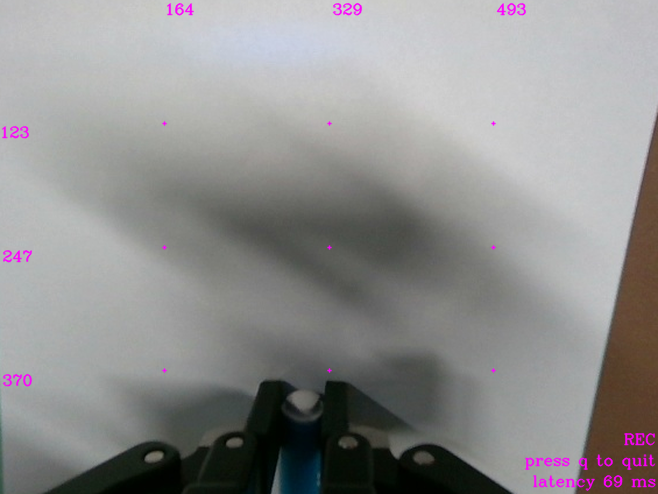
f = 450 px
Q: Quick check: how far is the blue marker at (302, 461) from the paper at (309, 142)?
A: 100 millimetres
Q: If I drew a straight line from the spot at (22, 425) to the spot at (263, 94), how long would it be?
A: 148 millimetres
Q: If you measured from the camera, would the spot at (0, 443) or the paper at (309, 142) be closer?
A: the paper at (309, 142)
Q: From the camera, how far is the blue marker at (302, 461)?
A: 142 millimetres
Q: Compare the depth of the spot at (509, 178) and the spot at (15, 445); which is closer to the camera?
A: the spot at (509, 178)
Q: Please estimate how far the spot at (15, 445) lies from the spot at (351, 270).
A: 142 millimetres
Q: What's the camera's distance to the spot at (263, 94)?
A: 138 millimetres
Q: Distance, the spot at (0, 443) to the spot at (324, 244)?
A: 143 millimetres
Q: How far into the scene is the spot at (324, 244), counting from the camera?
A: 146 millimetres
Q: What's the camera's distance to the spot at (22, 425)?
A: 165 millimetres
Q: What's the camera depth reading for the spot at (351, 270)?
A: 147 millimetres
